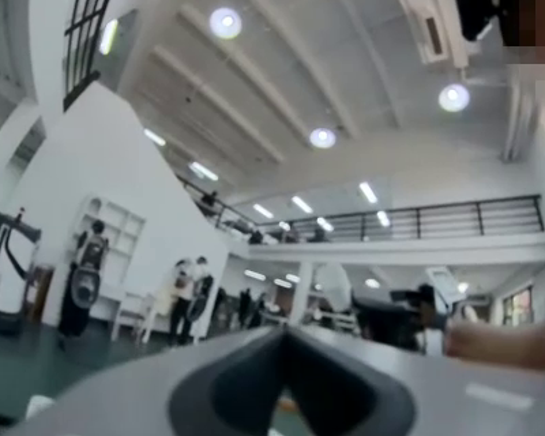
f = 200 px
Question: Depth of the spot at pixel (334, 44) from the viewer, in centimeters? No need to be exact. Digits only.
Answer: 357

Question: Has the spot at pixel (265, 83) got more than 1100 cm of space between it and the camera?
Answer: No

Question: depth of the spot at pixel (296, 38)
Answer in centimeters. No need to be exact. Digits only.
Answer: 363

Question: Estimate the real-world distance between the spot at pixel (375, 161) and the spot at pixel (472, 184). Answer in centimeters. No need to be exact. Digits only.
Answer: 241

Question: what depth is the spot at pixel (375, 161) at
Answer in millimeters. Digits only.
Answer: 4987

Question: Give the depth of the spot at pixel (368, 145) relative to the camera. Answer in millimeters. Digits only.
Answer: 5304

